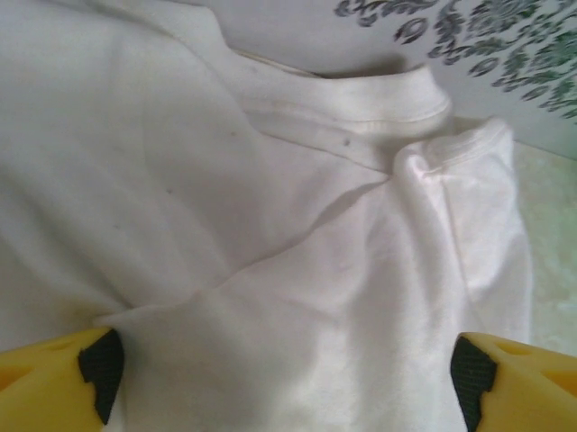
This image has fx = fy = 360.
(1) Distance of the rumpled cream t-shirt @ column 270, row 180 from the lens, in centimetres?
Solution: 14.4
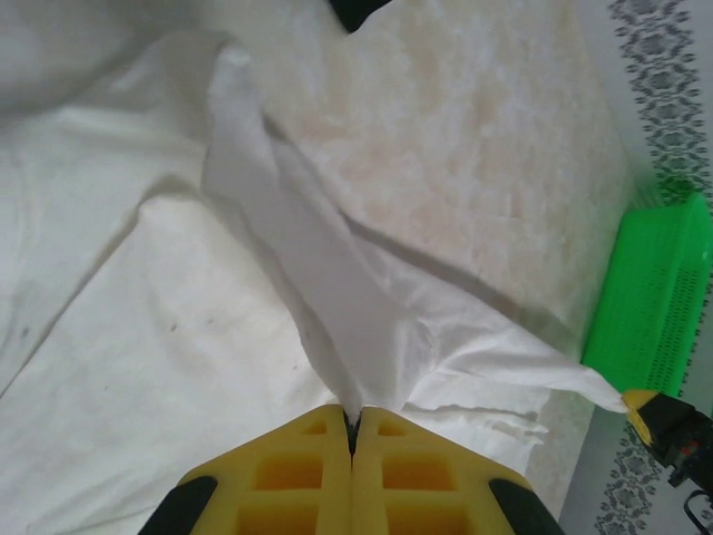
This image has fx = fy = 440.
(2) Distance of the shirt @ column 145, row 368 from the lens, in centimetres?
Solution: 24.2
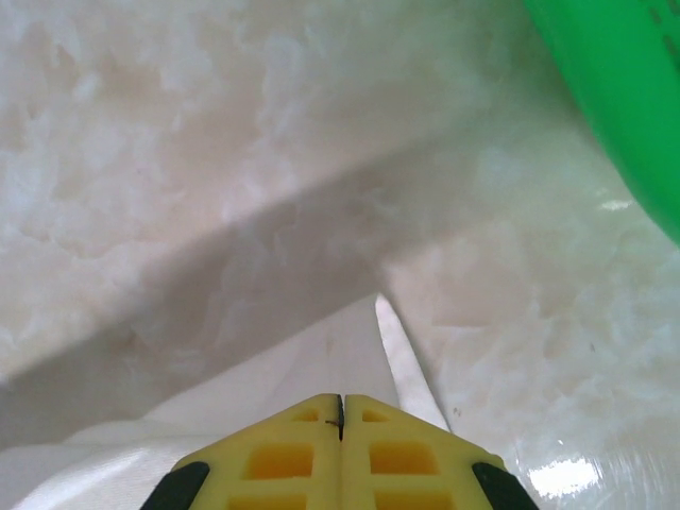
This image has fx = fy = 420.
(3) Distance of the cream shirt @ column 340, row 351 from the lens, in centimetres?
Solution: 18.9
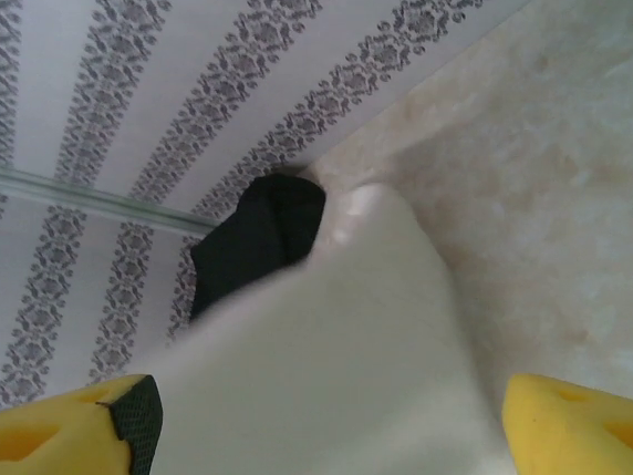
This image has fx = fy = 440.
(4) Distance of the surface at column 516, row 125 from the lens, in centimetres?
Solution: 42.1
